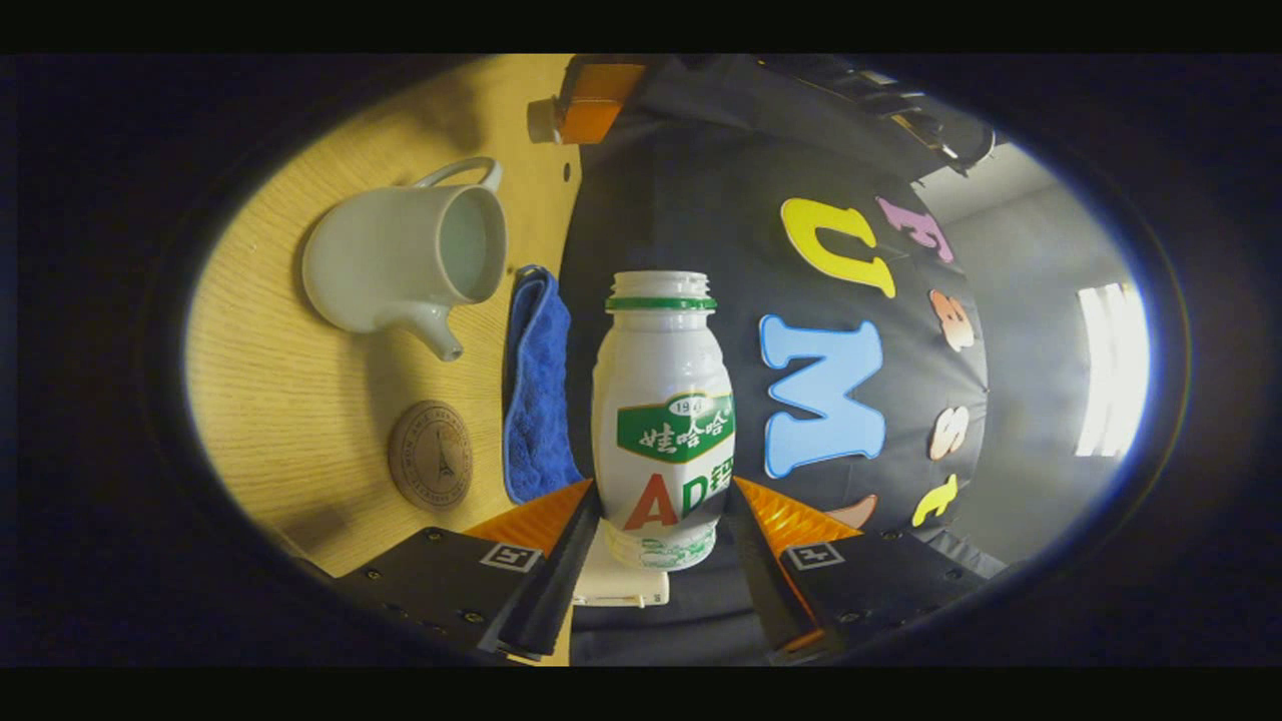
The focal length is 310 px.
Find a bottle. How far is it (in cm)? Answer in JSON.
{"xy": [661, 379], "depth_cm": 10.1}
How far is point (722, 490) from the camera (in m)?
0.125
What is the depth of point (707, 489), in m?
0.116
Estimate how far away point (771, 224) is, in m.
0.511
